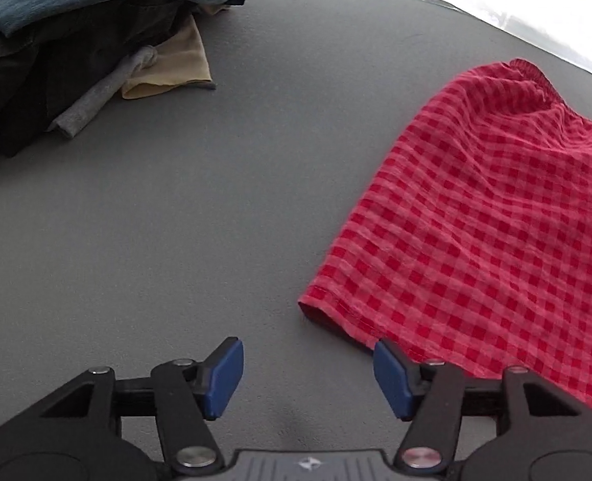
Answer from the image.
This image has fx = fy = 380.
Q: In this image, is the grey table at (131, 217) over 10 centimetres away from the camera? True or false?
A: True
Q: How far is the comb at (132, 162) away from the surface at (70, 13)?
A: I can't answer that: there isn't a comb in the photo.
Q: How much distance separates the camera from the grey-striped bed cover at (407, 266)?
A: I'd need a view that shows the grey-striped bed cover, and this one doesn't.
